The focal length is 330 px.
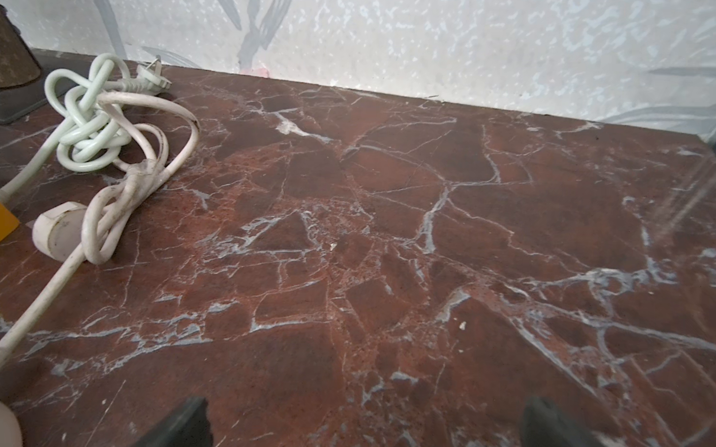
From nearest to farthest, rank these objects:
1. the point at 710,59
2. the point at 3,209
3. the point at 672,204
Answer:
the point at 3,209
the point at 672,204
the point at 710,59

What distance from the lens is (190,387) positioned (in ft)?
0.58

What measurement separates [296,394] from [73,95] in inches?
12.68

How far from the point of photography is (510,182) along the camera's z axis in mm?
292

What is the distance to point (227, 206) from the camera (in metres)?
0.27

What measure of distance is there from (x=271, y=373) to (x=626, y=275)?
24.5cm

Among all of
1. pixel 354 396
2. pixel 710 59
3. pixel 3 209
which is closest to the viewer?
pixel 354 396

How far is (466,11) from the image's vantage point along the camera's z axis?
0.37 meters

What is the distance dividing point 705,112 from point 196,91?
599mm

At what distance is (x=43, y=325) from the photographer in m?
0.20

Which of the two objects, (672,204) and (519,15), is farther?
(519,15)

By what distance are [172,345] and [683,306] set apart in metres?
0.32

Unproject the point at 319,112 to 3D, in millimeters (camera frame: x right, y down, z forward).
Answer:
(-44, -117, 372)

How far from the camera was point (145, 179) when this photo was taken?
0.893 ft

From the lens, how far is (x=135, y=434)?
0.16 m

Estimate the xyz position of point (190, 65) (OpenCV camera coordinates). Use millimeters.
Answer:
(-248, -218, 491)

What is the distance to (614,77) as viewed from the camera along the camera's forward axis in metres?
0.37

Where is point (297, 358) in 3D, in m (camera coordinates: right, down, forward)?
(-0.034, 0.072, 0.188)

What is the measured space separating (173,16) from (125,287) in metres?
0.40

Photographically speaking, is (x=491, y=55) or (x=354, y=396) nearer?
(x=354, y=396)

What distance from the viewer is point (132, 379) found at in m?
0.18

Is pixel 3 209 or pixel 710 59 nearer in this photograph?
pixel 3 209

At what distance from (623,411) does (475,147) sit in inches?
9.08
